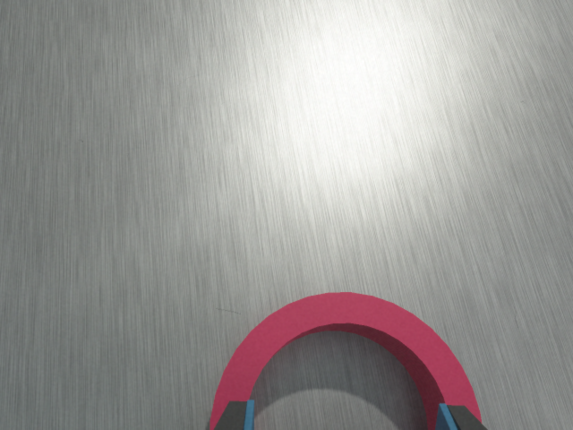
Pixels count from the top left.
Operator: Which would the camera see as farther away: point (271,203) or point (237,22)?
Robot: From the camera's viewpoint, the farther of point (271,203) and point (237,22) is point (237,22).
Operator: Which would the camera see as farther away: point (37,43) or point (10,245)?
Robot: From the camera's viewpoint, the farther of point (37,43) and point (10,245) is point (37,43).
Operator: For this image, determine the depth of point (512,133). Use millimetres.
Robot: From where the picture was taken, point (512,133) is about 250 mm away.
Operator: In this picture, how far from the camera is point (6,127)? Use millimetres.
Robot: Measured from the camera, point (6,127) is 227 mm away.
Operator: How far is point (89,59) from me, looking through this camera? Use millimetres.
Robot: From where the picture was taken, point (89,59) is about 245 mm away.
